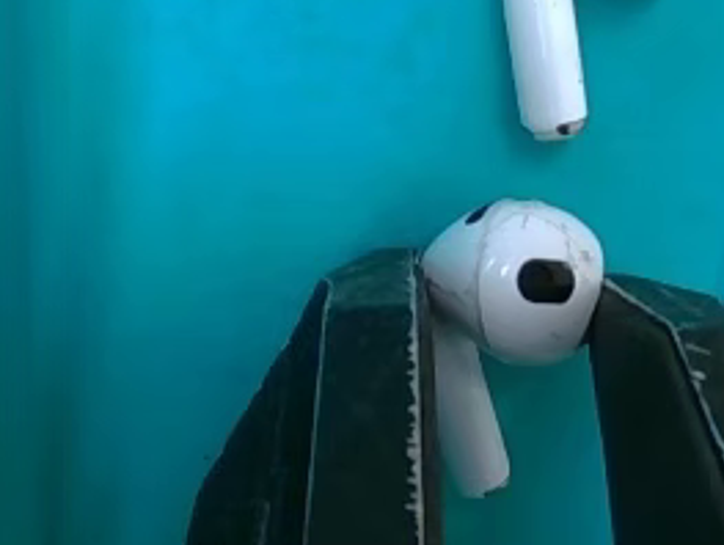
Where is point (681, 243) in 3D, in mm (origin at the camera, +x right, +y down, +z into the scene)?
(32, -3, 107)

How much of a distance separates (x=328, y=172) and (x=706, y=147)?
1.44 inches

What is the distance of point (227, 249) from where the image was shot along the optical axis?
0.101m

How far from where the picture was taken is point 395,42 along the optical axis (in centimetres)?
9.8

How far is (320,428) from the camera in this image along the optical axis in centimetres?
7.0

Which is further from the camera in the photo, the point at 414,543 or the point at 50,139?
the point at 50,139

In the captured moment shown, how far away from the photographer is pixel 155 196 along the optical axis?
99 mm

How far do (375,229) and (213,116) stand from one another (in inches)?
0.72

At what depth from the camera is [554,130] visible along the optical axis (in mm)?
96

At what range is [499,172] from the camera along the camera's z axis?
0.103 meters

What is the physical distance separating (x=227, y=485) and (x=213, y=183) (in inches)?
1.40

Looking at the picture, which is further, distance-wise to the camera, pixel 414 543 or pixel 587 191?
pixel 587 191

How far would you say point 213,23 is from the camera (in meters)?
0.096

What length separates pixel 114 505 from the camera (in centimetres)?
10.7

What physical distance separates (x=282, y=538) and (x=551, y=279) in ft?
0.122

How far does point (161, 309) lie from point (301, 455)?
37 mm

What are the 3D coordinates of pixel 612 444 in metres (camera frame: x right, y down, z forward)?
(0.021, 0.014, 0.090)

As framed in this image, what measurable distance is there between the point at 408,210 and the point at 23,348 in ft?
0.119

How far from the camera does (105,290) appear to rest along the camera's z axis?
0.101 meters

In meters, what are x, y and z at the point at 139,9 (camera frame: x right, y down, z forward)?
(-0.019, -0.023, 0.095)

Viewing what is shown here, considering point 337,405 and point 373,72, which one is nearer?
point 337,405
